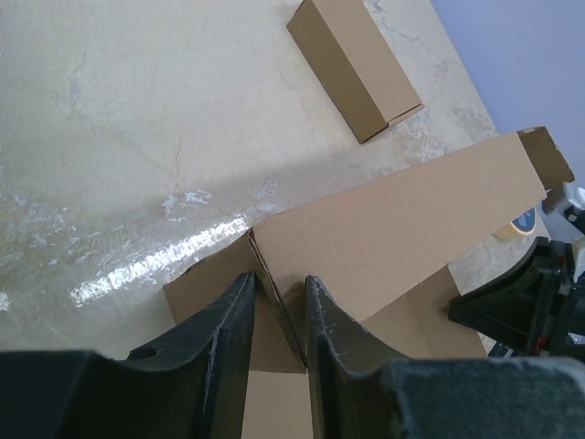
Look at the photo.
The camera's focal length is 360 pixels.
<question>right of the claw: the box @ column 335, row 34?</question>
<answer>Yes.</answer>
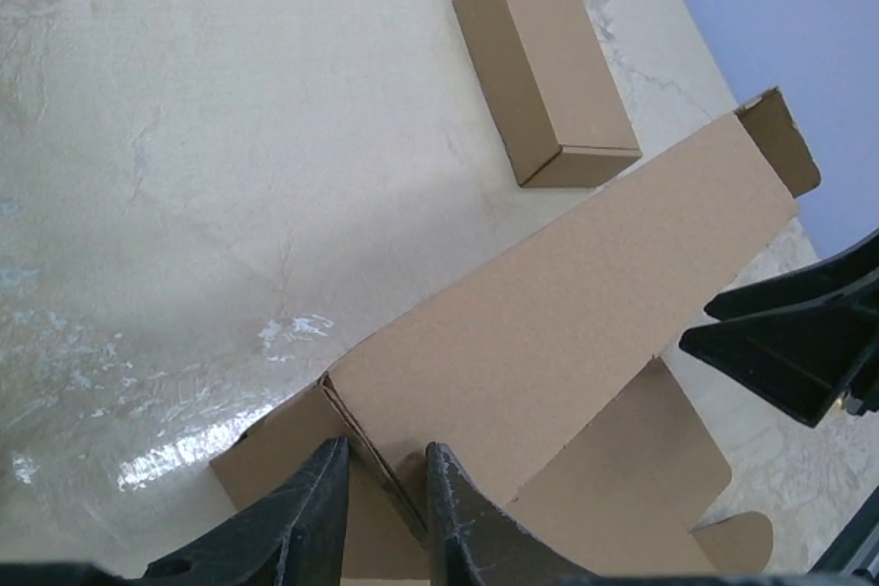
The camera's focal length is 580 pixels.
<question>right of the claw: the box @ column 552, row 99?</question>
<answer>Yes.</answer>
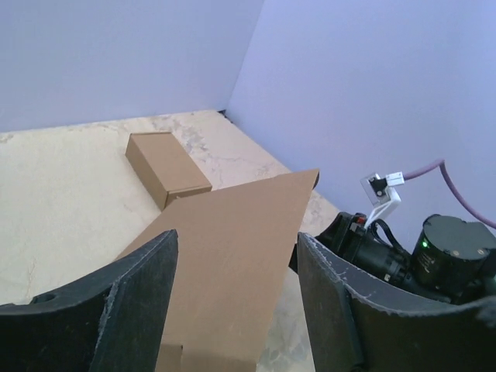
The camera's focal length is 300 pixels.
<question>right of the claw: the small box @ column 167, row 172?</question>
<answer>No.</answer>
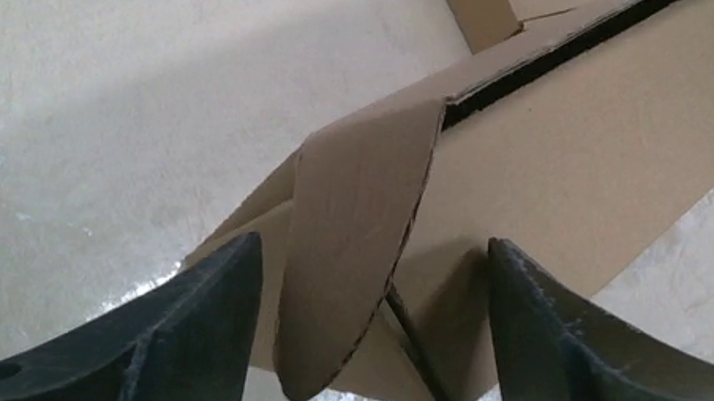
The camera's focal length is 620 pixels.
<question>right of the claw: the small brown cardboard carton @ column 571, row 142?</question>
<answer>Yes.</answer>
